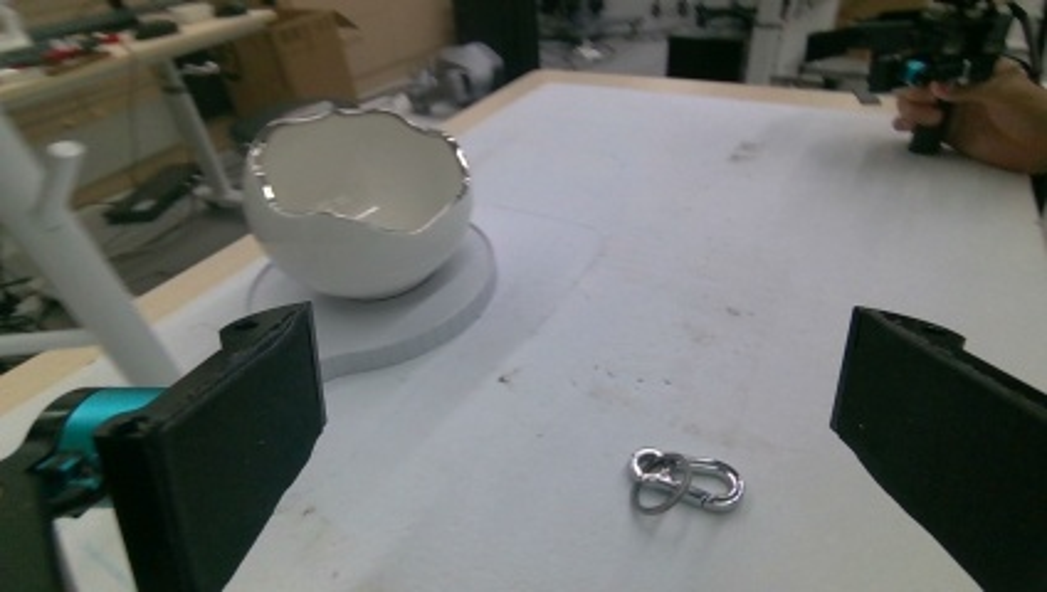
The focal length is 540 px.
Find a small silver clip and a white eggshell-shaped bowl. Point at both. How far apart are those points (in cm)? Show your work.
Small silver clip: pixel (663, 472), depth: about 23.9 cm
White eggshell-shaped bowl: pixel (359, 196), depth: about 37.3 cm
Difference in the image plane: about 23.1 cm
Depth difference = 37.3 - 23.9 = 13.4 cm
Total distance = sqrt(difference in the image plane^2 + depth difference^2) = sqrt(23.1^2 + 13.4^2) = 26.7 cm
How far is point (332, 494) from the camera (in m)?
0.24
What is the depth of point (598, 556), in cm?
21.3
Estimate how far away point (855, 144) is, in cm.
50.6
